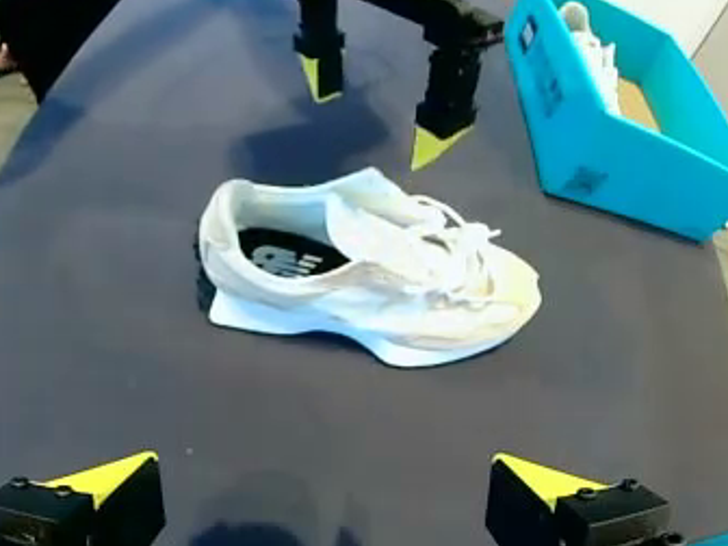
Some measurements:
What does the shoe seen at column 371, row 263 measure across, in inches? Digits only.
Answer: 5
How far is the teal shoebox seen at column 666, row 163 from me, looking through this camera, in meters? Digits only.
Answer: 0.40
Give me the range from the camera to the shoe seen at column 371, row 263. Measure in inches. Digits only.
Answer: 12
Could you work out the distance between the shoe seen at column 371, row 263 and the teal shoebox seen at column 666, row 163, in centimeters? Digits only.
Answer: 39
